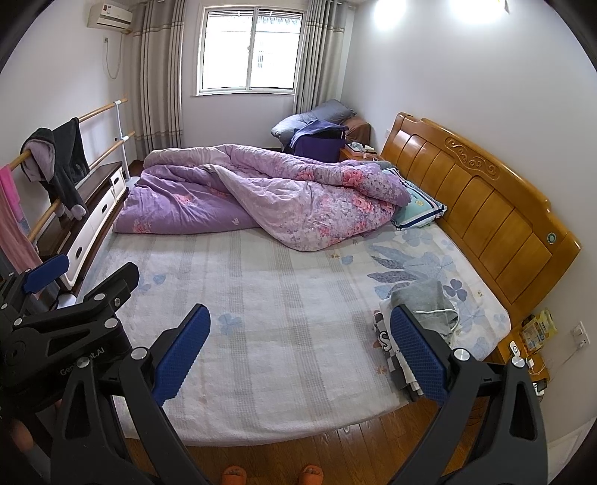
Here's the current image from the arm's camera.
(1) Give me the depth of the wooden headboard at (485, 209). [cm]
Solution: roughly 93.6 centimetres
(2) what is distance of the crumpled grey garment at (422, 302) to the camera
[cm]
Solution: roughly 61.3 centimetres
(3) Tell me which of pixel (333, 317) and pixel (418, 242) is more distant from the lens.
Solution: pixel (418, 242)
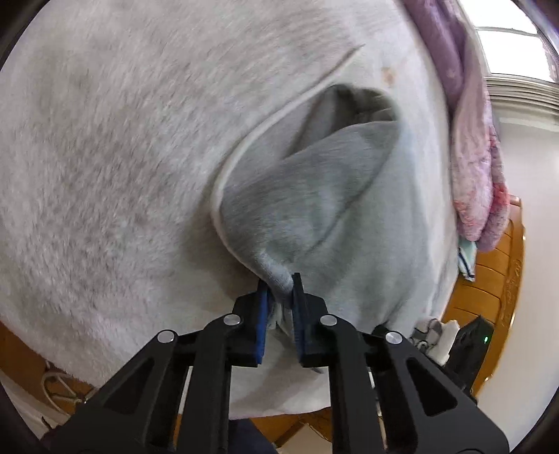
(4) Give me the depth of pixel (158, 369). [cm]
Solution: roughly 4.9 centimetres
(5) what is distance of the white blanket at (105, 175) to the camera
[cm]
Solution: roughly 8.9 centimetres
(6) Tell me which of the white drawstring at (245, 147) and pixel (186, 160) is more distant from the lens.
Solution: the white drawstring at (245, 147)
